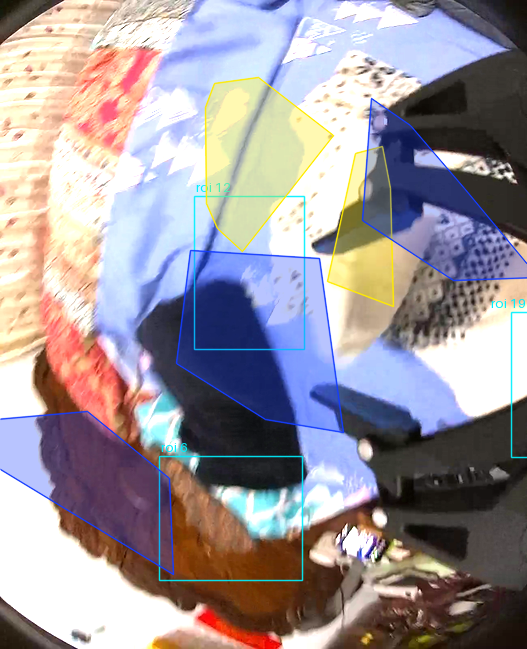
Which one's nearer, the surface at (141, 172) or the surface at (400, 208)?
the surface at (400, 208)

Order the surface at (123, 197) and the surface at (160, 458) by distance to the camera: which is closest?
the surface at (123, 197)

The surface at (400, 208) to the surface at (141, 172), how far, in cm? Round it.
roughly 46 cm

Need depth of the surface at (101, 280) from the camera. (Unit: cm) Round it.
roughly 48 cm

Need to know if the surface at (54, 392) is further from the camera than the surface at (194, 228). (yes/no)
yes

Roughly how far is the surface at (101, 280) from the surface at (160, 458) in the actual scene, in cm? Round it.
roughly 48 cm

